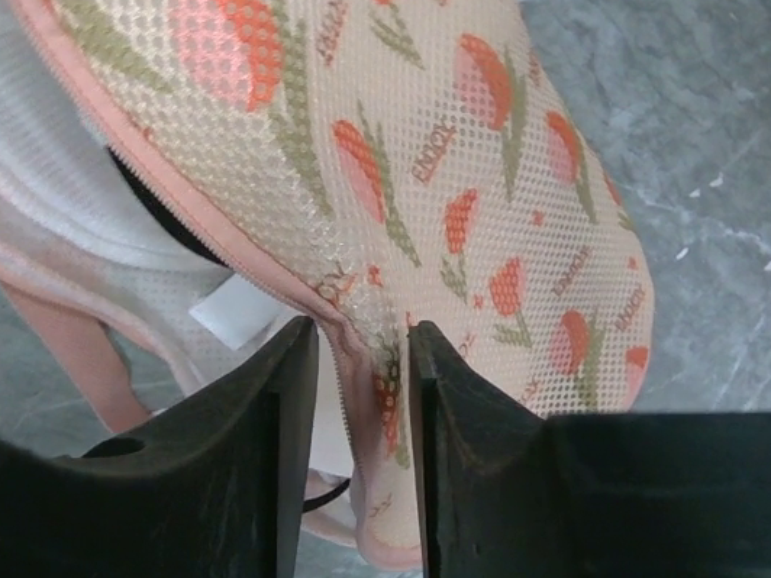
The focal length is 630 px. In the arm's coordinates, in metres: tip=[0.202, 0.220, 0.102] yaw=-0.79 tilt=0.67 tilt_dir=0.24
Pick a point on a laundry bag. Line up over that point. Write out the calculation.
Laundry bag: pixel (270, 52)
Going straight down, the gripper lands at: (362, 334)
Offset right in the image ≈ -0.017 m
Offset up in the image ≈ 0.064 m
Image right, in the arm's axes = (cos(yaw), sin(yaw)) = (cos(-0.79), sin(-0.79)) = (0.704, -0.710)
Image up, in the arm's axes = (-sin(yaw), cos(yaw)) = (0.710, 0.704)
Move = offset right * image right + offset up * image up = -0.017 * (0.704, -0.710) + 0.064 * (0.710, 0.704) = (0.033, 0.057) m
Target = tip + move = (0.202, 0.220) + (0.033, 0.057) = (0.235, 0.277) m
Length of the move = sqrt(0.033^2 + 0.057^2) = 0.066 m
Lined up to begin with (within 0.02 m)? 0.066 >= 0.02, so no
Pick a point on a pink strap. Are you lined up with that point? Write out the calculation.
Pink strap: pixel (74, 338)
Going straight down, the gripper lands at: (362, 334)
Offset right in the image ≈ -0.071 m
Offset up in the image ≈ -0.028 m
Image right, in the arm's axes = (cos(yaw), sin(yaw)) = (cos(-0.79), sin(-0.79)) = (0.704, -0.710)
Image up, in the arm's axes = (-sin(yaw), cos(yaw)) = (0.710, 0.704)
Move = offset right * image right + offset up * image up = -0.071 * (0.704, -0.710) + (-0.028) * (0.710, 0.704) = (-0.070, 0.031) m
Target = tip + move = (0.202, 0.220) + (-0.070, 0.031) = (0.132, 0.251) m
Length of the move = sqrt((-0.070)^2 + 0.031^2) = 0.077 m
Lined up (within 0.02 m)? 0.077 >= 0.02, so no
